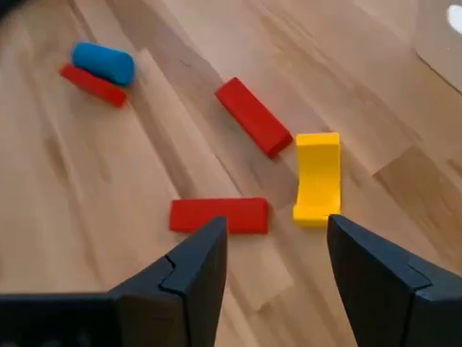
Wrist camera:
**Suppose the blue block seen at (105, 62) is pushed on its right side, camera view. Does it slide toward the red block seen at (266, 129)?**
No

**Are both of these false from the camera's view: 'the blue block seen at (105, 62) is right of the gripper' and 'the gripper is left of the blue block seen at (105, 62)'?**
Yes

